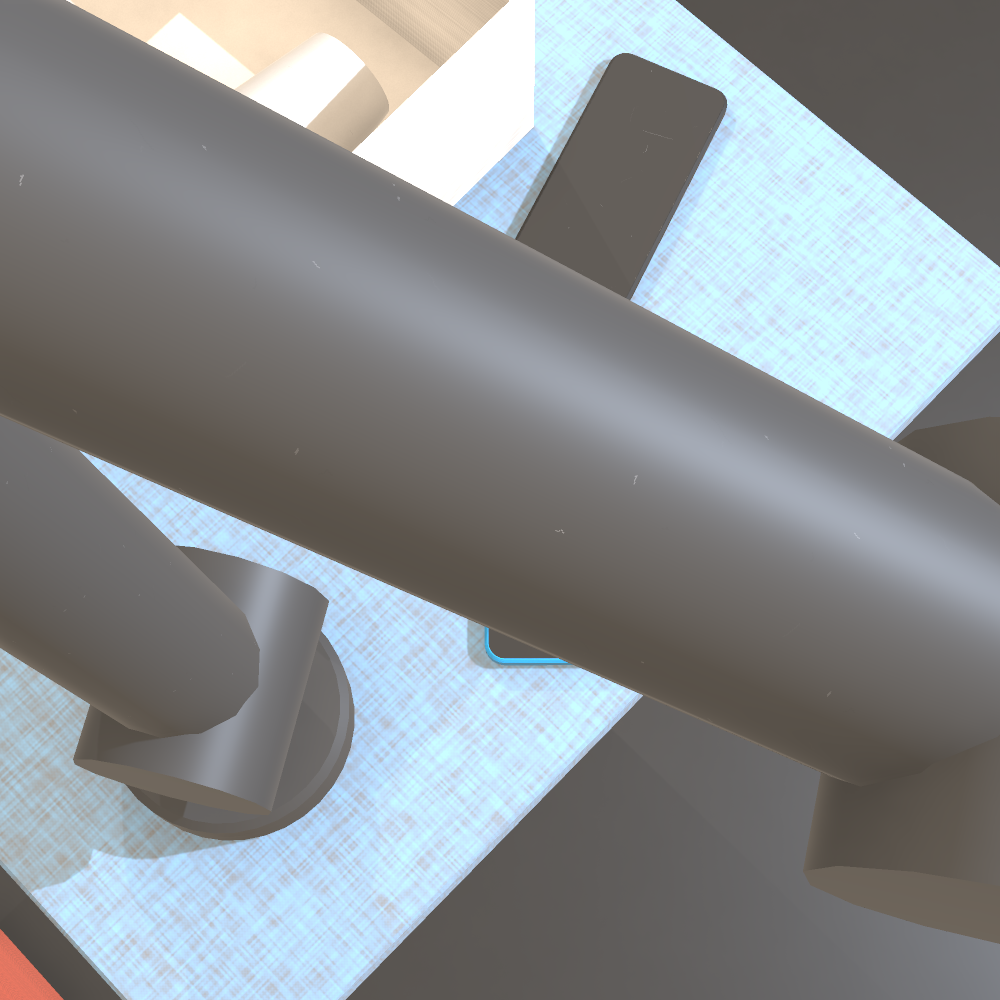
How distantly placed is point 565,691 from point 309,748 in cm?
13.0

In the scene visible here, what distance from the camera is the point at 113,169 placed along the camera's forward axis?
27.0 cm

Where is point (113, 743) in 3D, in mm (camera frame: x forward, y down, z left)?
(726, 100, 159)

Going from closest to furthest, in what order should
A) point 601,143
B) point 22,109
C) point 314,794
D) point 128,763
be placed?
1. point 22,109
2. point 128,763
3. point 314,794
4. point 601,143

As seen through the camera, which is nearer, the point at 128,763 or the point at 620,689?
the point at 128,763

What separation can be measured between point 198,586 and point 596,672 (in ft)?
1.160

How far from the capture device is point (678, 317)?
0.925 meters

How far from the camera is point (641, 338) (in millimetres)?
315

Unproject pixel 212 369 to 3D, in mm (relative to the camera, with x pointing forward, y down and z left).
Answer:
(279, -21, 46)

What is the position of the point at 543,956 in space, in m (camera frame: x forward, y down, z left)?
(1.746, 0.452, -0.043)

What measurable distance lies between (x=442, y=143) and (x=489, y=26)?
0.064 metres

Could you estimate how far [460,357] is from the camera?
0.958 ft

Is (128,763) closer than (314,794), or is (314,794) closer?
(128,763)

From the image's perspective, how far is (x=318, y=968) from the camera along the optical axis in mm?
826

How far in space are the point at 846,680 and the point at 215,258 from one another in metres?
0.141

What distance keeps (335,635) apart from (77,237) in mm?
617

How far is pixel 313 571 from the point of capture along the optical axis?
885mm

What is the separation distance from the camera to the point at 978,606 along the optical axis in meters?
0.334

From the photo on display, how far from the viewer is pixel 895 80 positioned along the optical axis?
6.701 ft

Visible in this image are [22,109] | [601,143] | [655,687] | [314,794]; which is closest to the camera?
[22,109]

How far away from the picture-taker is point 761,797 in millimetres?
1791

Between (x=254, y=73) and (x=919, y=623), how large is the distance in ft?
2.375
